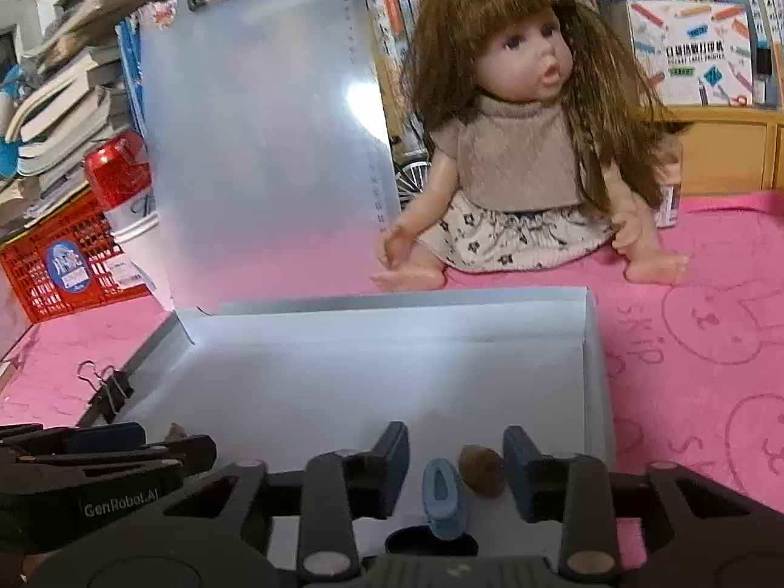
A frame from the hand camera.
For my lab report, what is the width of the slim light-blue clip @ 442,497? About 1.6 centimeters.
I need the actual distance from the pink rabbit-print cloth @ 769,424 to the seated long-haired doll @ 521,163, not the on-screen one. About 22.6 centimeters.
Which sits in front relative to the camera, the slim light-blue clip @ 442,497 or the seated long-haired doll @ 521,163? The slim light-blue clip.
